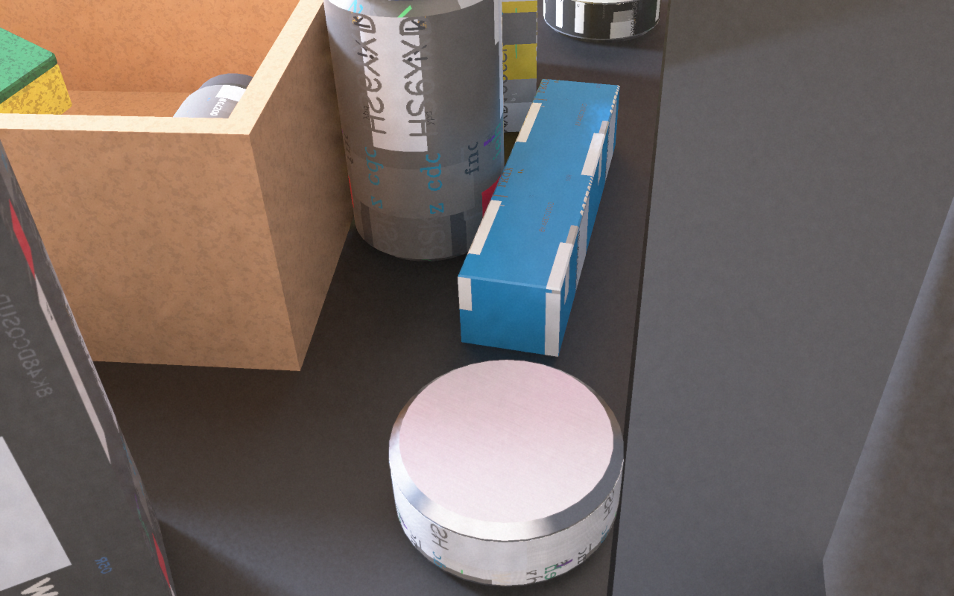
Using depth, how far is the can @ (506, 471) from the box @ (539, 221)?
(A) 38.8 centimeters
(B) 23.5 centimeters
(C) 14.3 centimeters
C

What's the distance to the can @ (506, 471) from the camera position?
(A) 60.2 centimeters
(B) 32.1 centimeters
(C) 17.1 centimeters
B

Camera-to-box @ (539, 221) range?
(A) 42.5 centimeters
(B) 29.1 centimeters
A

